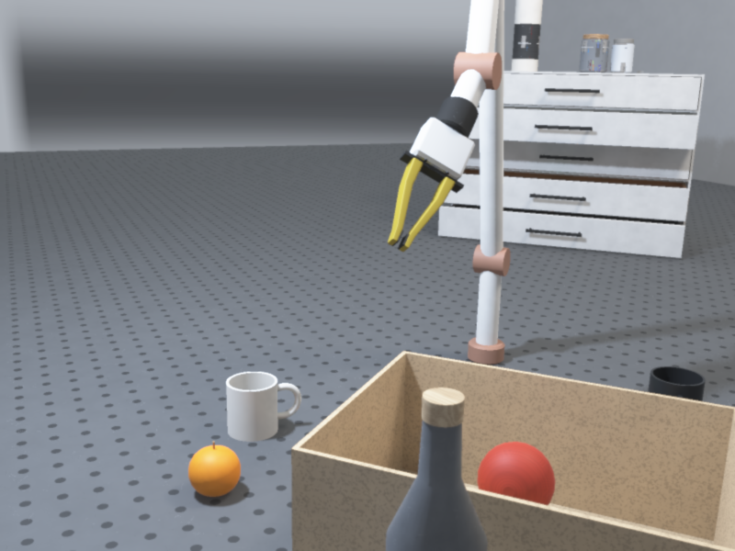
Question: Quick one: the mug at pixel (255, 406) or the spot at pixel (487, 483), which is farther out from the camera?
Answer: That's the mug at pixel (255, 406).

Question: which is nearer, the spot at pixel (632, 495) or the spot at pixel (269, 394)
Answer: Looks like the spot at pixel (632, 495).

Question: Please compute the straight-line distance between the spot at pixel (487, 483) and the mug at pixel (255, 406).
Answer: It comes to 412 mm.

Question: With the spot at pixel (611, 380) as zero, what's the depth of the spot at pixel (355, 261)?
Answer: Roughly 823 mm farther from the camera.

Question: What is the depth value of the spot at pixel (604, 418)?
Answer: It's 914 mm away.

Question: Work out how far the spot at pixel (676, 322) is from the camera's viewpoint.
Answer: About 1701 mm from the camera.

